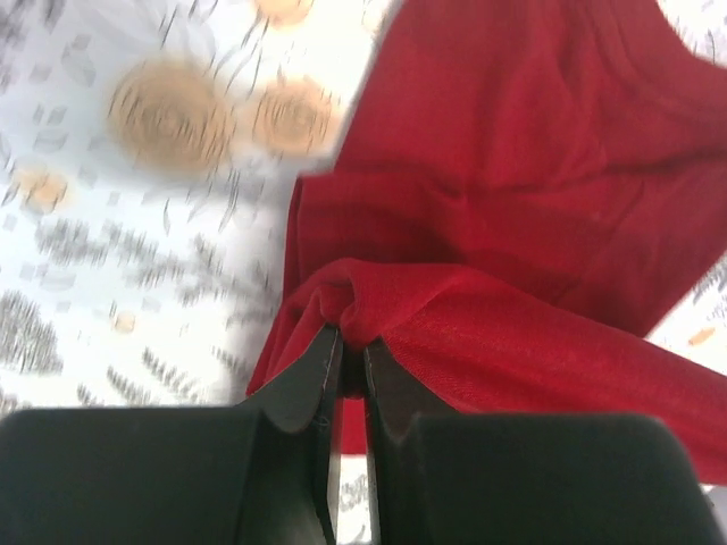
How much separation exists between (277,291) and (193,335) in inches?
1.79

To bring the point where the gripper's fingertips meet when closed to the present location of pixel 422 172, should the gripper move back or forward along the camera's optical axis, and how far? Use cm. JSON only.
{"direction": "forward", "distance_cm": 3.8}

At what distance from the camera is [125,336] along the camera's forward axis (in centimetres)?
19.9

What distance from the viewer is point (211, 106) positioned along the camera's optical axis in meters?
0.151

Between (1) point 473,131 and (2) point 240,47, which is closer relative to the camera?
(2) point 240,47

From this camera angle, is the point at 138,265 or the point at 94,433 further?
the point at 138,265

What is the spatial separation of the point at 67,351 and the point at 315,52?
0.541 ft

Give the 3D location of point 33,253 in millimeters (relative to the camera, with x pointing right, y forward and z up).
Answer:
(-121, 166, 9)

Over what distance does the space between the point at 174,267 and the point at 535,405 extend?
159mm

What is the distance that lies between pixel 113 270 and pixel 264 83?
3.78 inches

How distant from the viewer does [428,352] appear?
0.531ft

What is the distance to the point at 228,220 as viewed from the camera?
0.178 meters

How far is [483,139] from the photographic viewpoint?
0.188m

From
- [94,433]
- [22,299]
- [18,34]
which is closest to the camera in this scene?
[94,433]

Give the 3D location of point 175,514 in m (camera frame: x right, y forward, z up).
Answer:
(-0.012, 0.030, -0.016)

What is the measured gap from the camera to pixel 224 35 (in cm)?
13.9

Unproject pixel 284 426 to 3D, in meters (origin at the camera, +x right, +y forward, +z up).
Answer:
(-0.010, 0.064, -0.021)

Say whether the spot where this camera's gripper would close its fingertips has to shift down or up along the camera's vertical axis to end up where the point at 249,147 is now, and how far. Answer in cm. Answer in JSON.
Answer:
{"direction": "up", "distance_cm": 6.5}

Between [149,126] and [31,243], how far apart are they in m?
0.065

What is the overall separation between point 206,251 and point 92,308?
55 millimetres

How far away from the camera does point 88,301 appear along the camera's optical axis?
0.603 ft

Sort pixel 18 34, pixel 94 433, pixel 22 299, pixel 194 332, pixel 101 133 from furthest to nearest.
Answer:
pixel 194 332
pixel 22 299
pixel 101 133
pixel 18 34
pixel 94 433

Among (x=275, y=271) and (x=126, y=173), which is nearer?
(x=126, y=173)

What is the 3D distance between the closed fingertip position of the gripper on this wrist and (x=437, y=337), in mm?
34

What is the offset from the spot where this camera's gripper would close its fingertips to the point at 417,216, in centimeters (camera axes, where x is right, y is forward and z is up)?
(2.9, 4.6, 4.4)

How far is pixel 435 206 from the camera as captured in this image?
196 millimetres

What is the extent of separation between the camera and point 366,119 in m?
0.168
